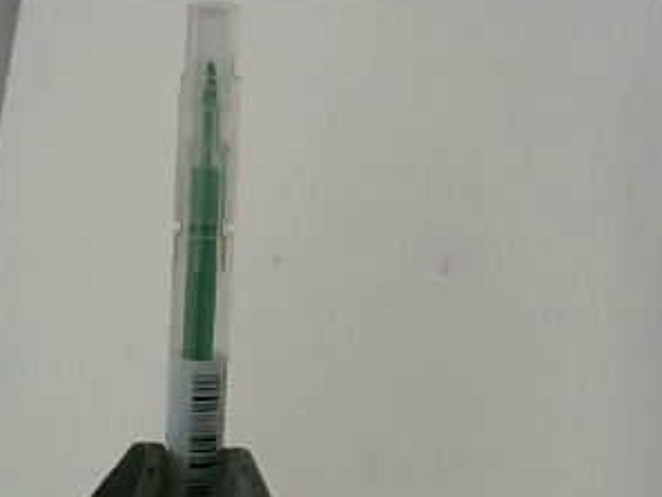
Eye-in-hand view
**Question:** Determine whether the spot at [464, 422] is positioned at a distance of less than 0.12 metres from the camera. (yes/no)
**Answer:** No.

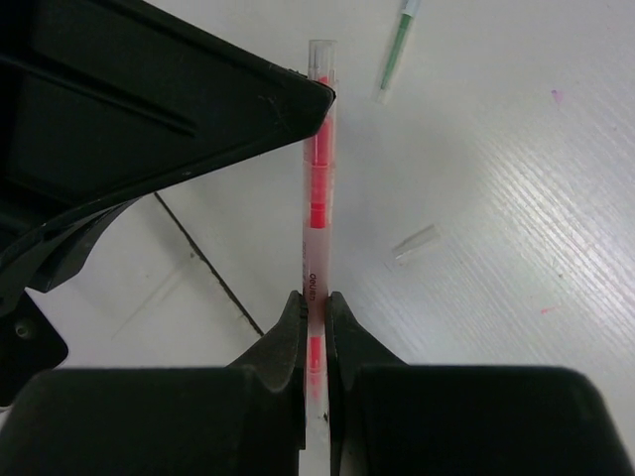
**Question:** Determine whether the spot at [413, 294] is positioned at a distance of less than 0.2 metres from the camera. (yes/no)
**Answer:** No.

